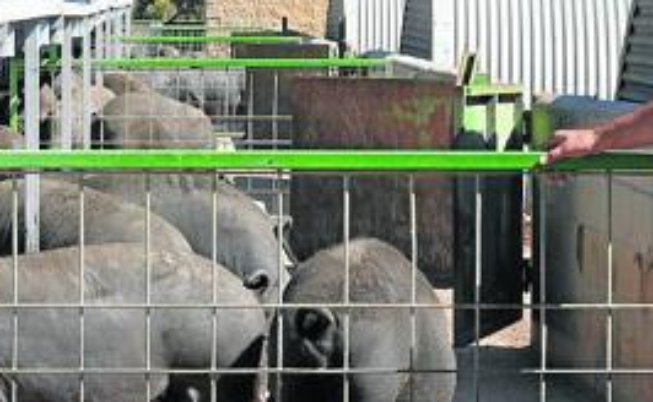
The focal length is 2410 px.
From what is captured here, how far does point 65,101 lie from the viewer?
13512mm

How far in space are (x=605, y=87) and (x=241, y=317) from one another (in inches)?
662

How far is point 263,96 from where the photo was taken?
74.1ft

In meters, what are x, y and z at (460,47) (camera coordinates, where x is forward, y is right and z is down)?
(25.48, 1.42, -1.63)

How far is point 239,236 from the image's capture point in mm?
12837

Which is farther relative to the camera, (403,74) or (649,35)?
(403,74)

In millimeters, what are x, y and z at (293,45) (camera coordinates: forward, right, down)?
(25413, -350, -1647)

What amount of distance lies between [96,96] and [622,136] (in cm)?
1495

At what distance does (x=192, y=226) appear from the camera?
44.8ft

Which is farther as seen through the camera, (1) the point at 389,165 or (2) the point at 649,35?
(2) the point at 649,35

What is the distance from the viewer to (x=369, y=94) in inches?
562

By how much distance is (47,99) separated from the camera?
66.7 feet

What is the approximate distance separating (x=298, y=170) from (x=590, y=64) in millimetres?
19850

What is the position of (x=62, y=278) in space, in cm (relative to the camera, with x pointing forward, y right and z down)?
(896, -98, 29)

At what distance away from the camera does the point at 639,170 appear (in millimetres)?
6934

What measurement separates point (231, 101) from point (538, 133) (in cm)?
1112

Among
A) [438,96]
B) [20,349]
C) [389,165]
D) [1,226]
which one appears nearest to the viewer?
[389,165]

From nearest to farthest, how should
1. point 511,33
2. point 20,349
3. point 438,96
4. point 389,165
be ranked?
1. point 389,165
2. point 20,349
3. point 438,96
4. point 511,33

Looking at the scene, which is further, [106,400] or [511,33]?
[511,33]

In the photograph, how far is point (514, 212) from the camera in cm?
863

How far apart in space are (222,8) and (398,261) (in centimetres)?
3684

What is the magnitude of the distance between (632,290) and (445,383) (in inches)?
71.6

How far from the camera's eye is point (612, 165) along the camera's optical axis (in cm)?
688
